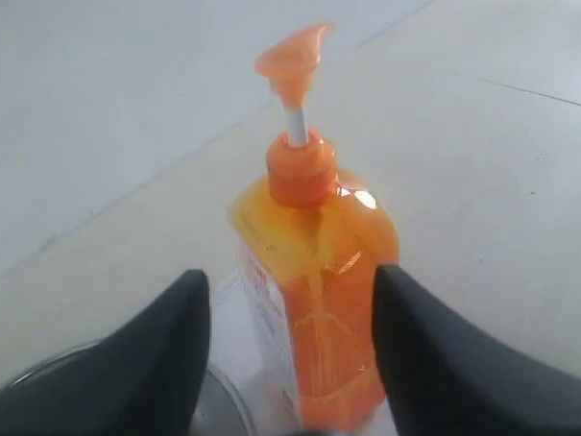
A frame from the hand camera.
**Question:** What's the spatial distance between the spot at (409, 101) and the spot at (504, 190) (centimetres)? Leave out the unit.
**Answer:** 21.2

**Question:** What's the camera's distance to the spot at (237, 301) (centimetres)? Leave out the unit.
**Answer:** 46.6

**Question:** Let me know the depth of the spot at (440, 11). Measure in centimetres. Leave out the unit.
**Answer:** 87.9

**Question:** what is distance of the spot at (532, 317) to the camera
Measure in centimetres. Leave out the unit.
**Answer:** 42.0

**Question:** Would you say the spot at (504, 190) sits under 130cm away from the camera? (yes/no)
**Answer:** yes

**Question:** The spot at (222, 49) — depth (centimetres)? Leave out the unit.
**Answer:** 59.6

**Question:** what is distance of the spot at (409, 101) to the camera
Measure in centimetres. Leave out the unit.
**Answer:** 67.7

